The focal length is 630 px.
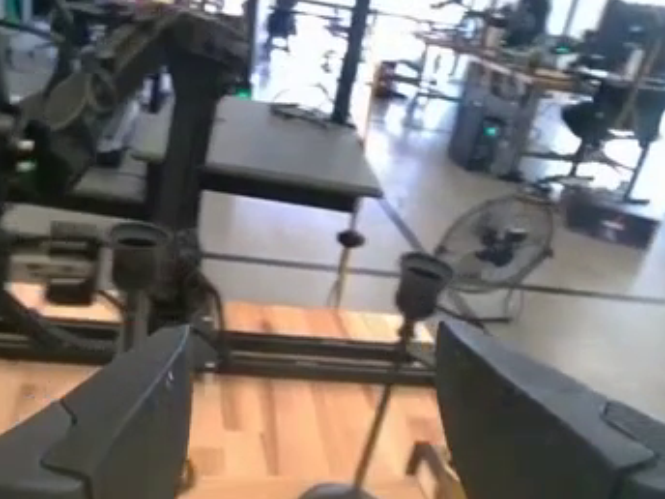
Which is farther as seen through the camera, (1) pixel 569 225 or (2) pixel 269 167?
(1) pixel 569 225

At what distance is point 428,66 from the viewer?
5257 millimetres

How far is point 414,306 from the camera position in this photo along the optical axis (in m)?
0.34

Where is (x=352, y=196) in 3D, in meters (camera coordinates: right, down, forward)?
(0.032, -0.096, 1.131)

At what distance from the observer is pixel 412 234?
3569 millimetres

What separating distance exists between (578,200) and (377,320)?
3673 mm

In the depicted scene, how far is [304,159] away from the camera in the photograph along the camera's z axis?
1.20m

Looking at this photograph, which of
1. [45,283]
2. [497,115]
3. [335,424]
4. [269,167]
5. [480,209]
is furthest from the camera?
[497,115]

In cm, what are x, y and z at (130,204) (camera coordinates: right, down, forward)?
(-36.3, -8.2, 108.1)

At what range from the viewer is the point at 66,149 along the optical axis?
0.45 m

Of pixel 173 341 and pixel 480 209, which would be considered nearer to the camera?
pixel 173 341

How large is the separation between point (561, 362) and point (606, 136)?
2.24 meters

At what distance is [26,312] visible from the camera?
0.69 metres

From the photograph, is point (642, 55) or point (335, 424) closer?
point (335, 424)

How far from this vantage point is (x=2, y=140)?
344mm

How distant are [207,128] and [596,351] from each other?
2618 mm

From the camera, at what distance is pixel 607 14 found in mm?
4260

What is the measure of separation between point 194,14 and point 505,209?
96.67 inches

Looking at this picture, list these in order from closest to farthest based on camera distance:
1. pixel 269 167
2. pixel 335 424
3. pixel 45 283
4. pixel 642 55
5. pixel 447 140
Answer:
pixel 45 283 < pixel 335 424 < pixel 269 167 < pixel 642 55 < pixel 447 140

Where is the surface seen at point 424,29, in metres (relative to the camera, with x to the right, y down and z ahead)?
(0.707, -1.735, 4.997)

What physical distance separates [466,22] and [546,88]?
0.85 metres

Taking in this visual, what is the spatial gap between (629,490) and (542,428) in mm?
14

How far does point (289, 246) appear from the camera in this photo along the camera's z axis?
10.168 feet
